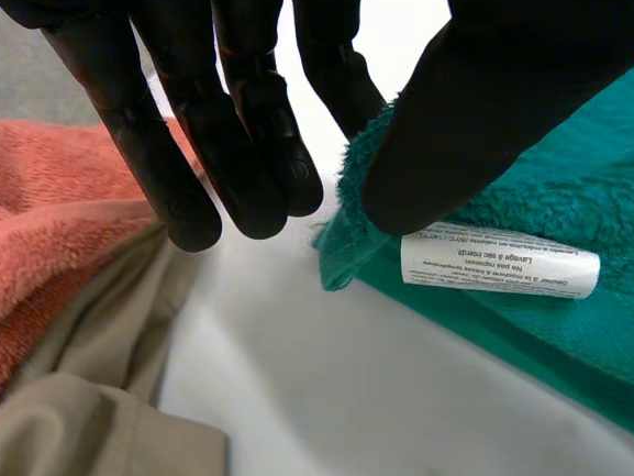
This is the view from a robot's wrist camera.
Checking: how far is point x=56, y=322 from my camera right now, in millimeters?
About 175 millimeters.
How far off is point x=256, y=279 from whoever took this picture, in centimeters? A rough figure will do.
About 21 centimeters.
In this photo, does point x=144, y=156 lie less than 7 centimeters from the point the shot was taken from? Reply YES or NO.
NO.
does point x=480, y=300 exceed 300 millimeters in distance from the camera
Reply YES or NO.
NO.
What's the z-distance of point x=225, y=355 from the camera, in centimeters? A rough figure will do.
About 19 centimeters.
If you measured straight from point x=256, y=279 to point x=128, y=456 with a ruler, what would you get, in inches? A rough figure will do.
About 4 inches.
